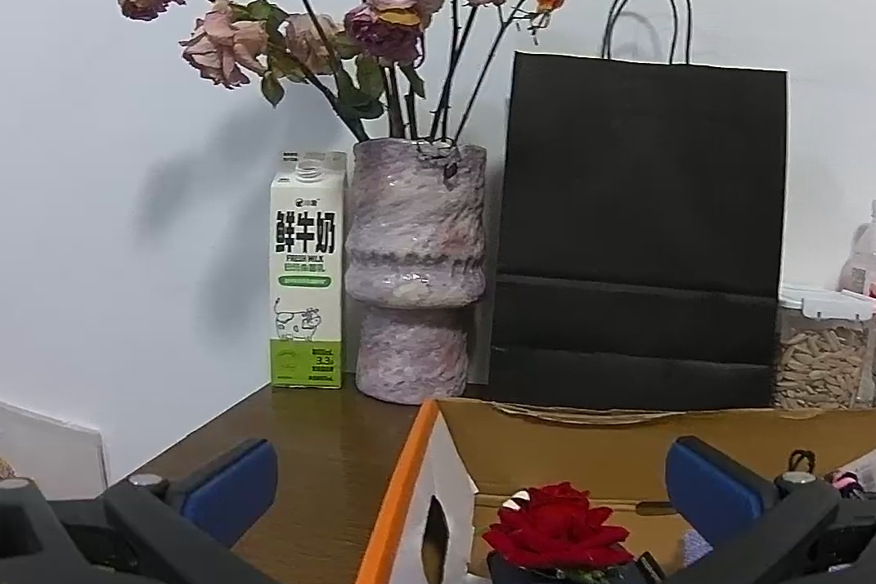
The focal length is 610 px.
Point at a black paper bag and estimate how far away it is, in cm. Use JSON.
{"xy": [639, 251], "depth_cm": 51.8}
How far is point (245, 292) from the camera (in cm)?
69.8
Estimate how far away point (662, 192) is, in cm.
50.9
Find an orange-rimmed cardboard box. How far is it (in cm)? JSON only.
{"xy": [470, 454], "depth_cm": 36.9}
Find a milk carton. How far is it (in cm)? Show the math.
Location: (307, 199)
Endpoints: (304, 386), (309, 152)
Apparent span = sqrt((309 - 304)**2 + (386 - 152)**2) = 234 px
Real span ~ 23.4 cm
Depth = focal length * real span / apparent span = 610 * 23.4 / 234 = 61.0 cm
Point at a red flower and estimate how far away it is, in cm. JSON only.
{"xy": [552, 528], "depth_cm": 22.5}
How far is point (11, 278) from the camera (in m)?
0.762
